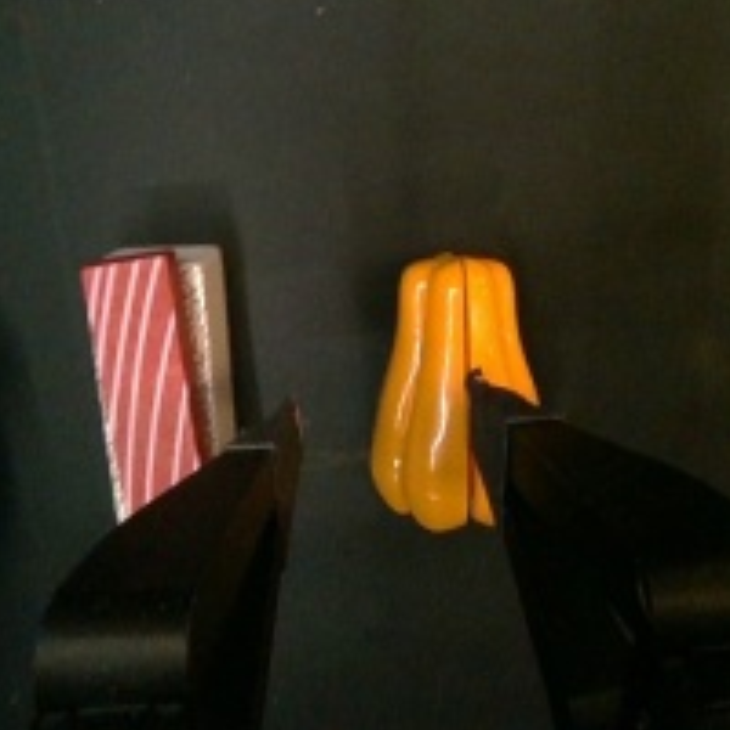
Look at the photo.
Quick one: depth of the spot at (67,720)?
71 mm from the camera.

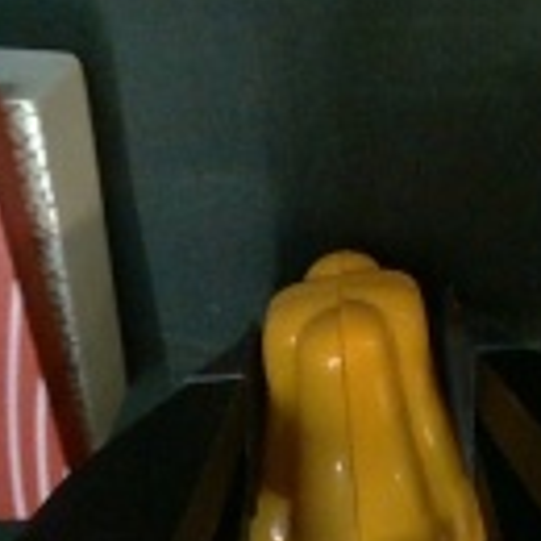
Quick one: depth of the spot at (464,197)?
136 mm from the camera.

